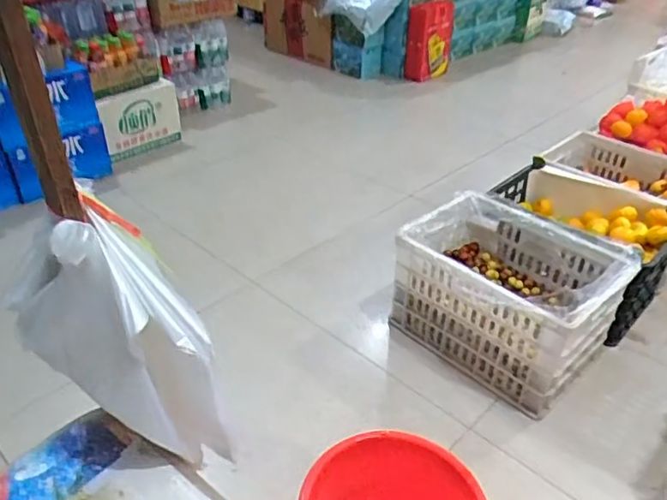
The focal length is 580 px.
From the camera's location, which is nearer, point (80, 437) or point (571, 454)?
point (80, 437)

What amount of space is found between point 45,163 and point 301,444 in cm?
94.0

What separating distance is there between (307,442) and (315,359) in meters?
0.236

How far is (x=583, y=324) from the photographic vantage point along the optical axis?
1.261 meters

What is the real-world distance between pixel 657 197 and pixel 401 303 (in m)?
0.963

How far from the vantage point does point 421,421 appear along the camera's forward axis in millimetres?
1349

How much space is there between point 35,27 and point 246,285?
1300 mm

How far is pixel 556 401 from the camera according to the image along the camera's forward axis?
138.7cm

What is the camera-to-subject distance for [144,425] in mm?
652

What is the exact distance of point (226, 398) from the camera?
4.304ft

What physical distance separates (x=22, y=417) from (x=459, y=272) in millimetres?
1124

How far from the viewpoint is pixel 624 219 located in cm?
164.2

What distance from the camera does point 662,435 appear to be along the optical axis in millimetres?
1324

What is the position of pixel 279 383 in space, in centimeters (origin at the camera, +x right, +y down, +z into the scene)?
(-12.8, 31.9, 138.8)

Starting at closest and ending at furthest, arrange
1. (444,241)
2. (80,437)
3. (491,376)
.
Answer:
(80,437) → (491,376) → (444,241)

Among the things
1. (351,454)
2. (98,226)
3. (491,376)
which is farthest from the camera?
(491,376)

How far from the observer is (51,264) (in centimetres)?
57.7

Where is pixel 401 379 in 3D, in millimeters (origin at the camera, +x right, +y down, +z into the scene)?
(170, 325, 1450)

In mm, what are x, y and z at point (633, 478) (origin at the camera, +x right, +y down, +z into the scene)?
(642, 489, 1242)

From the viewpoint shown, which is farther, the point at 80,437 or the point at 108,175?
the point at 108,175

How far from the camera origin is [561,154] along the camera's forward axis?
1987 millimetres

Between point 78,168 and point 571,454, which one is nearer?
point 571,454

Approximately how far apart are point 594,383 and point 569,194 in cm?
67.6
